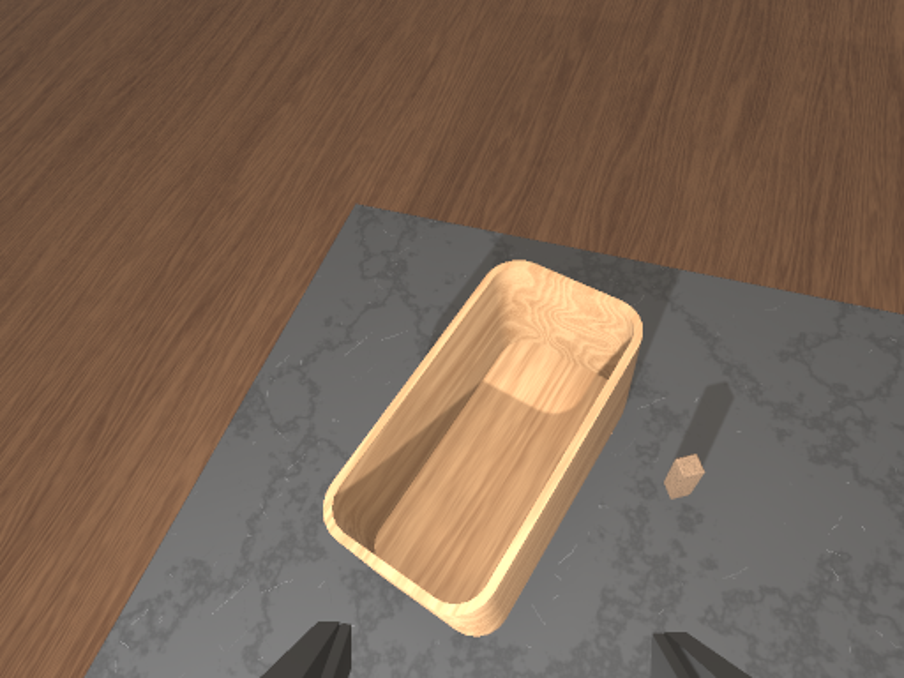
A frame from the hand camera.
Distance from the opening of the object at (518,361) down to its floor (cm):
11.6 centimeters
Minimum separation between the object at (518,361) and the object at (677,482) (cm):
5.5 centimeters
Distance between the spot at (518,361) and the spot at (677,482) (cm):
17.5 centimeters
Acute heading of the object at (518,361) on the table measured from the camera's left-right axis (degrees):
56 deg
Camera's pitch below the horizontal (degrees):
58 deg
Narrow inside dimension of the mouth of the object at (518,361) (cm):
11.5 centimeters
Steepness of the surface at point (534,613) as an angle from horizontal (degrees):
0 deg
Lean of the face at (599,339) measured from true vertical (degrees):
0 deg
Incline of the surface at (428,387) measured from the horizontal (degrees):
90 deg
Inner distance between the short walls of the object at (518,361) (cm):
23.7 centimeters
